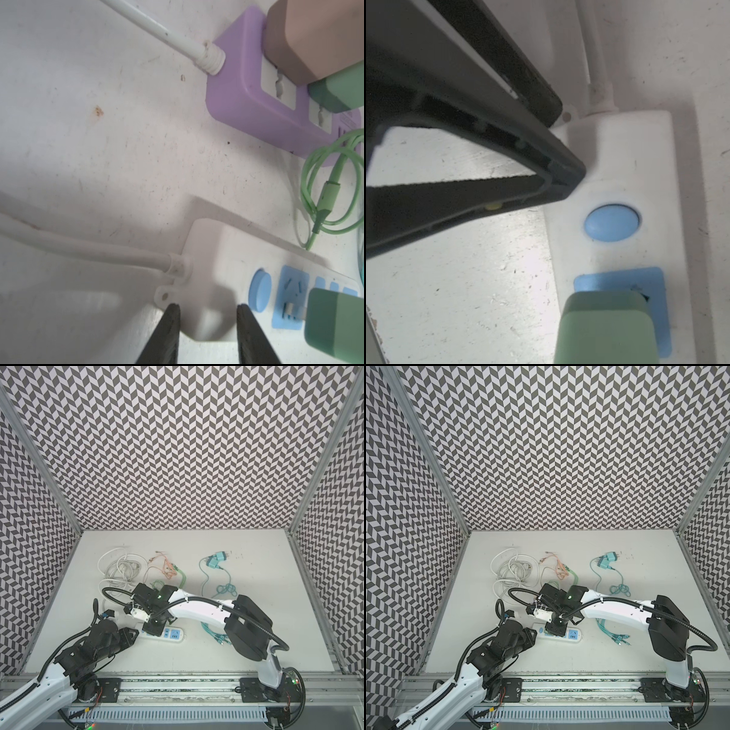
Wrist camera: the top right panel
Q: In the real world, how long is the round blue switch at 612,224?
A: Estimated 0.019 m.
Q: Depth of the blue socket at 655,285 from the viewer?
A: The blue socket at 655,285 sits about 0.121 m away.
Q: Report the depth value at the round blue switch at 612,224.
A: It's 0.119 m away.
